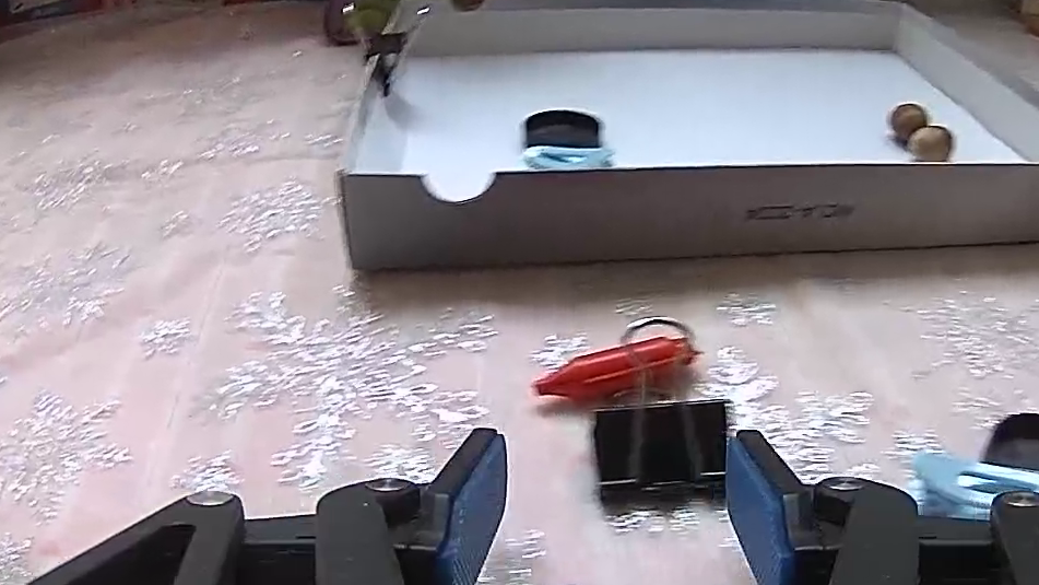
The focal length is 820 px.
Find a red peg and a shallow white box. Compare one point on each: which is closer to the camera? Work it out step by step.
Red peg: pixel (605, 373), depth ≈ 21.3 cm
Shallow white box: pixel (745, 112), depth ≈ 38.8 cm
Compare the depths: 21.3 < 38.8
Closer: red peg
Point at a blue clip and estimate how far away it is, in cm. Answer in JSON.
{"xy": [952, 487], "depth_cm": 17.4}
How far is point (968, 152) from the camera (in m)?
0.366
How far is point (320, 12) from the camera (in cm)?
51.6
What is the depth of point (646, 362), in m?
0.216
